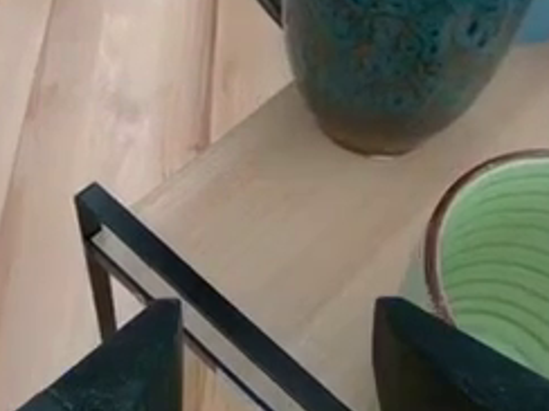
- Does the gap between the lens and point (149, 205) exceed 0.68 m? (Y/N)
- N
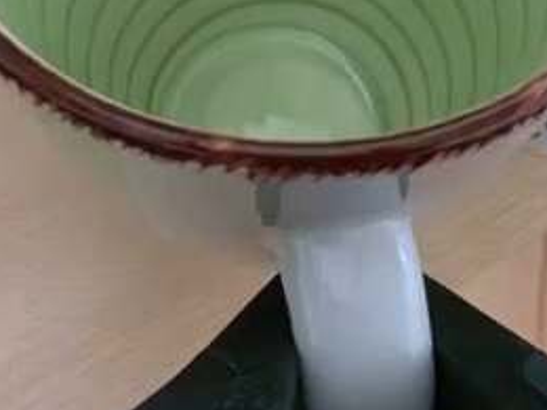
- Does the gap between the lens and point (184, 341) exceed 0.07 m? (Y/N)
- Y
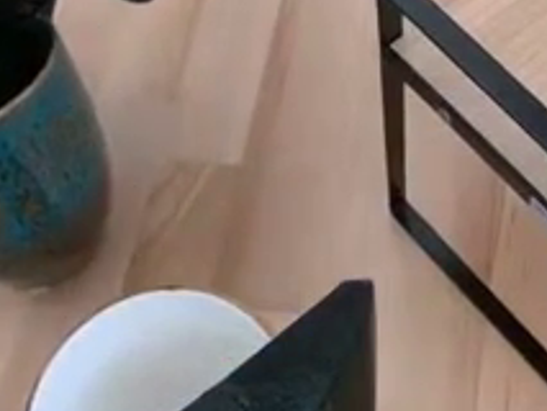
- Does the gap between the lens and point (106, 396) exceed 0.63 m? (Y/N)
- N
